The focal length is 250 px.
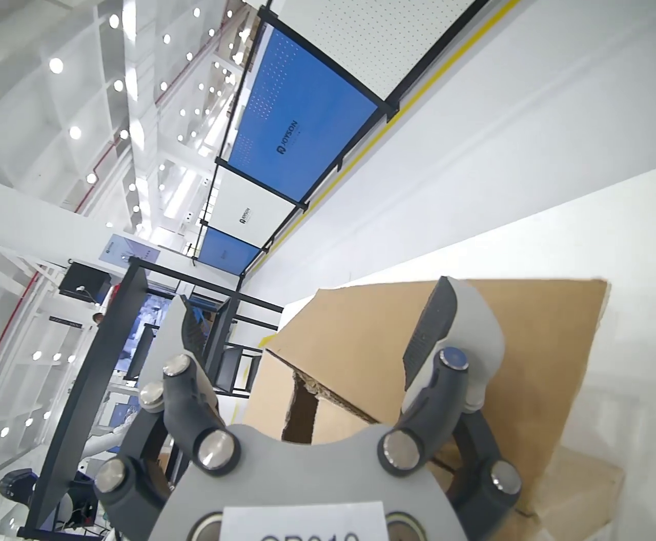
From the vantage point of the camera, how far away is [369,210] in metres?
1.863

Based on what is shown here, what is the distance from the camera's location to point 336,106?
2027 mm

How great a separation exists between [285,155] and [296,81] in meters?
0.739

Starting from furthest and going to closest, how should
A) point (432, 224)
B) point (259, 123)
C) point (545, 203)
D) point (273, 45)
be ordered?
1. point (259, 123)
2. point (273, 45)
3. point (432, 224)
4. point (545, 203)

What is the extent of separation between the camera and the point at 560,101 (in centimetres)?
83.8

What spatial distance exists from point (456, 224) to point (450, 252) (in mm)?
962

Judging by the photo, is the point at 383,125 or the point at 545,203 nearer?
the point at 545,203

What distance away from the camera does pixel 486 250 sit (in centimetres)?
26.8

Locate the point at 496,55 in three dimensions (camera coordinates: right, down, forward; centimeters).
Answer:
(98.3, -118.5, 119.0)

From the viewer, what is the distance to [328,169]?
2648mm

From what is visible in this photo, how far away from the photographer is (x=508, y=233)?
0.252 m

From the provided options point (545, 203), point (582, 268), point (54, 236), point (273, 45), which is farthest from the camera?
point (54, 236)

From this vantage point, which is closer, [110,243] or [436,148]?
[436,148]

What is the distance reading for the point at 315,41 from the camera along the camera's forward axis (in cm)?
164.3

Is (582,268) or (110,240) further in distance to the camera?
(110,240)

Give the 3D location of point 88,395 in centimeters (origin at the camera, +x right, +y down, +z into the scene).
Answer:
(-66.6, 35.5, 72.8)

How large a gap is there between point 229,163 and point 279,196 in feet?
2.200

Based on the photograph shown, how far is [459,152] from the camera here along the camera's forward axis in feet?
4.068

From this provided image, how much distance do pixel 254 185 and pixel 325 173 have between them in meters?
0.877

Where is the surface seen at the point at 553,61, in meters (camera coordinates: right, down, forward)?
(1.016, -0.907, 0.895)

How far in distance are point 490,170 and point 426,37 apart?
120.2cm

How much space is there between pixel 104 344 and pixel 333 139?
2.308 meters

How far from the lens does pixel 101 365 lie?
0.755 m
